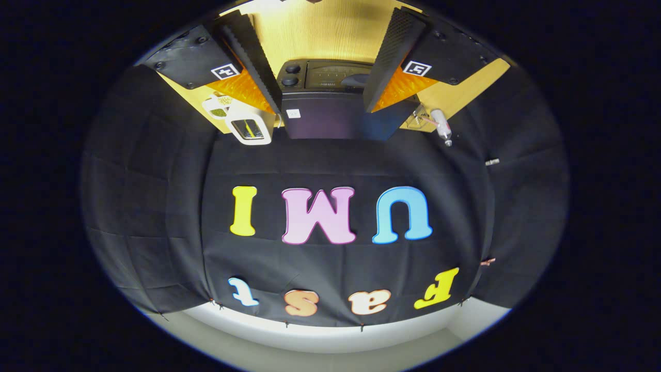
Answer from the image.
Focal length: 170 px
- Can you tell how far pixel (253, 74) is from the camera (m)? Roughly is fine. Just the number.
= 0.07
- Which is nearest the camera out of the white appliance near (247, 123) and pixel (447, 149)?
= white appliance near (247, 123)
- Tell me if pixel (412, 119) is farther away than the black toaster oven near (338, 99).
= yes
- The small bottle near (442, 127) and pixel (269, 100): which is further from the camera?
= small bottle near (442, 127)
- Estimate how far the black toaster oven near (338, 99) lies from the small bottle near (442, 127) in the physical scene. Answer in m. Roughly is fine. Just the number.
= 0.47
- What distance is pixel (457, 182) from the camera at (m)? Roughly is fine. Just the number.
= 0.70
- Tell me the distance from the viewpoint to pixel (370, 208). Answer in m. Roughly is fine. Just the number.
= 0.76
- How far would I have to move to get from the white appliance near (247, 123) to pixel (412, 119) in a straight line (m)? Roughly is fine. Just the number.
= 0.62
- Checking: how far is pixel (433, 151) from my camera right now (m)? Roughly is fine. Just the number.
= 0.76
